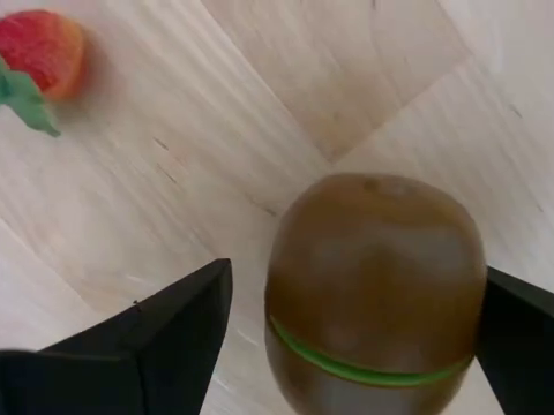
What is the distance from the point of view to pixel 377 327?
84mm

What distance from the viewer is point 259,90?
0.376 feet

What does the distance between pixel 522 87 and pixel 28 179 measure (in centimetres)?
16.0

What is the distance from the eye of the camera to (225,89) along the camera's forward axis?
11.6 centimetres

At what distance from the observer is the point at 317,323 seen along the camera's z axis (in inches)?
3.46

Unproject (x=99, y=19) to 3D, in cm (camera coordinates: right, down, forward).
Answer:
(-5.2, -5.5, 11.5)

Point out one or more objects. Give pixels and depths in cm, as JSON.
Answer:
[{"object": "brown kiwi", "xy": [374, 293], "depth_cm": 8.3}]

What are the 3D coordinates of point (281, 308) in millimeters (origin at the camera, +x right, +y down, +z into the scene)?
(1, 26, 96)

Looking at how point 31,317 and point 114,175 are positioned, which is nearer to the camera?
point 114,175

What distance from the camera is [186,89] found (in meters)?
0.117

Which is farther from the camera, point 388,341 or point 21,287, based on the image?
point 21,287

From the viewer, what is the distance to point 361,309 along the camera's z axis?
0.276ft

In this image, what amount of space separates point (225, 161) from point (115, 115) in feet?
0.121

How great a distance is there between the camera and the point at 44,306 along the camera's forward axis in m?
0.146

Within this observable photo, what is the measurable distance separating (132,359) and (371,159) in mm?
86

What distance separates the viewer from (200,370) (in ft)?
0.278

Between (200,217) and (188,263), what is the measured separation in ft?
0.059
